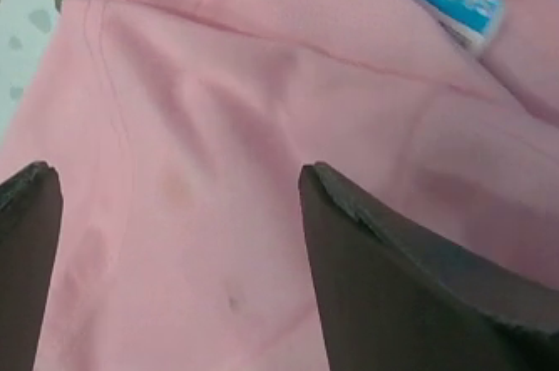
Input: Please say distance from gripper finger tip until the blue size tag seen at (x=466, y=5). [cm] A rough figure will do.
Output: Approx. 8 centimeters
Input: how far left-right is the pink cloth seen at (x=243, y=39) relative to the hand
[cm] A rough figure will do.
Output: Right by 2 centimeters
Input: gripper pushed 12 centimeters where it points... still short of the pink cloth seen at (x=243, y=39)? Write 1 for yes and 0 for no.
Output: 0
